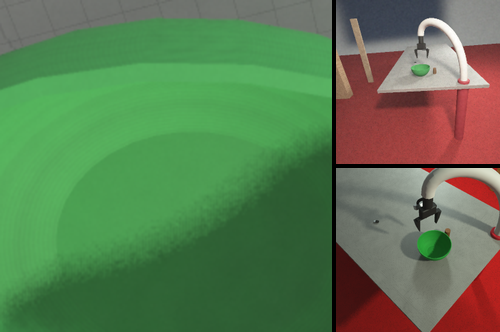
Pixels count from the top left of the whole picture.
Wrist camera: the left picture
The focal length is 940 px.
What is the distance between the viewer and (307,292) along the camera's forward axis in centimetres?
25.5

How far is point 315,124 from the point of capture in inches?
8.77

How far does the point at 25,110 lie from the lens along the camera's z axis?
21.1 cm

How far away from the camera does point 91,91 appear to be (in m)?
0.214

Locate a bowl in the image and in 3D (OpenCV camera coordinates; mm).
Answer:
[187,326], at (6, 45, 263)

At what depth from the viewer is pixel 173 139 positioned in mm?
231
